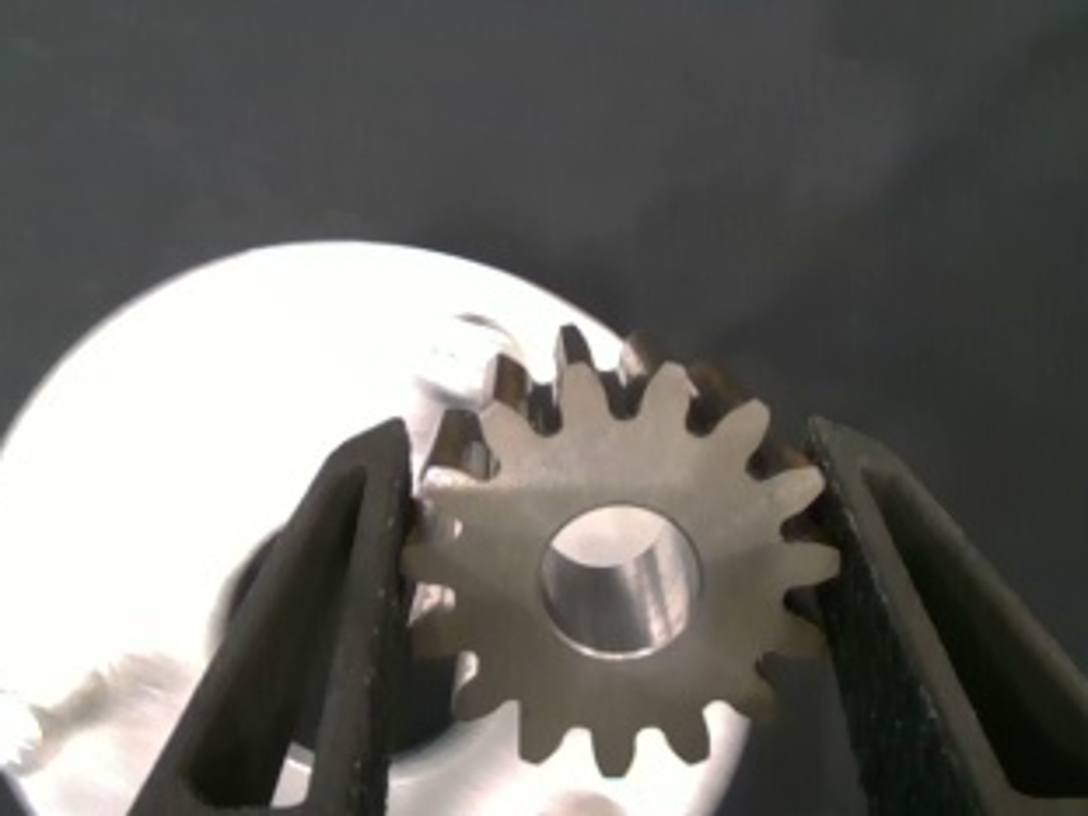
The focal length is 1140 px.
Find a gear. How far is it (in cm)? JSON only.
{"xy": [610, 642], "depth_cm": 10.9}
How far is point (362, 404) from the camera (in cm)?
19.9
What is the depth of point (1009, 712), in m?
0.09
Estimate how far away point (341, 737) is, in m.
0.08
